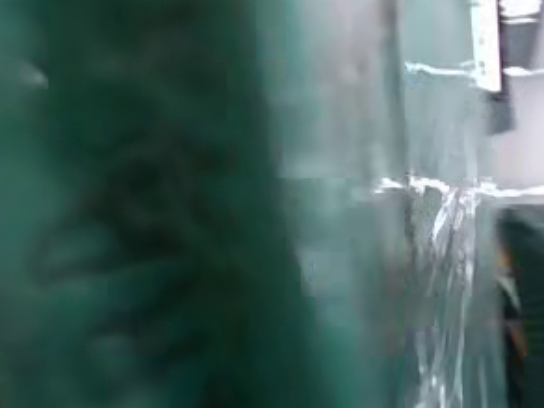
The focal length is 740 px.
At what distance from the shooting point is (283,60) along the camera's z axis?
0.190 feet

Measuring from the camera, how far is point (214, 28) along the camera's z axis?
5.7cm

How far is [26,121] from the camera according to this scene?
0.191 ft

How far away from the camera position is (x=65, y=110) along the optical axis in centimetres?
5.8

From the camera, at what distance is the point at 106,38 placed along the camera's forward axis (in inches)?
2.25

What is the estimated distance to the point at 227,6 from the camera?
56mm
